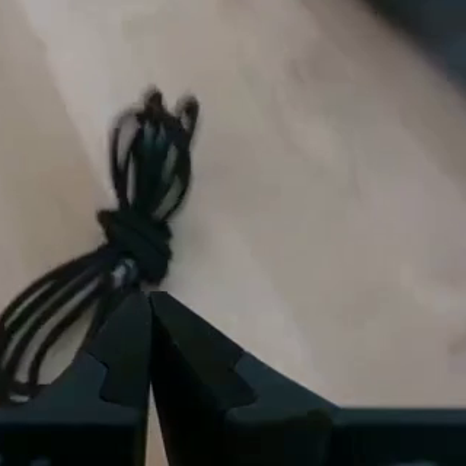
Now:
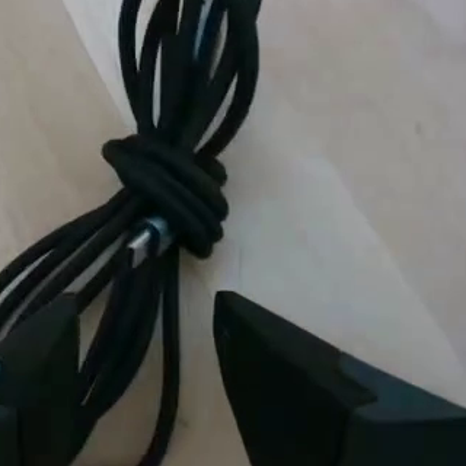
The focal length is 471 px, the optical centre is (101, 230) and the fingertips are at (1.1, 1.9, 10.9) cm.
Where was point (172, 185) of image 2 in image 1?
[140, 240]
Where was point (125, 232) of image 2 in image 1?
[108, 268]
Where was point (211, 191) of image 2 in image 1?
[162, 244]
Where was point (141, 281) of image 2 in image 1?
[117, 297]
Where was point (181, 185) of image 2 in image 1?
[145, 240]
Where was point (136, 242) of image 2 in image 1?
[117, 271]
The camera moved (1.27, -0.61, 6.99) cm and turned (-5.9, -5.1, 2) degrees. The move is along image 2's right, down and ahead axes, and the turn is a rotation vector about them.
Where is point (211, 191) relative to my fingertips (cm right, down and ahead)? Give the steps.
In image 1: (162, 244)
Lens distortion: small
Corrected for the turn = (162, 244) rotated by (5.9, 5.1, -2) degrees = (205, 192)
Parallax in x = 205 - 211 = -6 px, too small to triangulate
Estimated depth ~ 11.3 cm
Right of the camera = (x - centre x) * depth / focal length = (211 - 101) * 11.3 / 471 = 2.6 cm
Down from the camera = (y - centre y) * depth / focal length = (191 - 230) * 11.3 / 471 = -0.9 cm
Offset = (right, down, depth) - fingertips = (2.6, -0.9, 11.3) - (1.1, 1.9, 10.9) = (1.5, -2.8, 0.4) cm
Would the fingertips close on that exact spot? no
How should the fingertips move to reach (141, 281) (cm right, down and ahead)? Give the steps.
In image 1: (117, 297)
Lens distortion: small
Corrected for the turn = (117, 297) rotated by (5.9, 5.1, -2) degrees = (160, 247)
Parallax in y = 247 - 281 = -34 px
Pixels from centre = 247 - 230 = 17 px
Depth = (focal length * move down - pixels from centre * move ahead) / parallax = (471 * (-0.61) - 17 * 6.99) / (-34) = (-287.31 - 118.83) / (-34) = -406.14 / (-34) = 11.9 cm
Right of the camera = (x - centre x) * depth / focal length = (141 - 101) * 11.9 / 471 = 1.0 cm
Down from the camera = (y - centre y) * depth / focal length = (281 - 230) * 11.9 / 471 = 1.3 cm
Offset = (right, down, depth) - fingertips = (1.0, 1.3, 11.9) - (1.1, 1.9, 10.9) = (-0.1, -0.6, 1.0) cm
Would the fingertips close on that exact spot? maybe
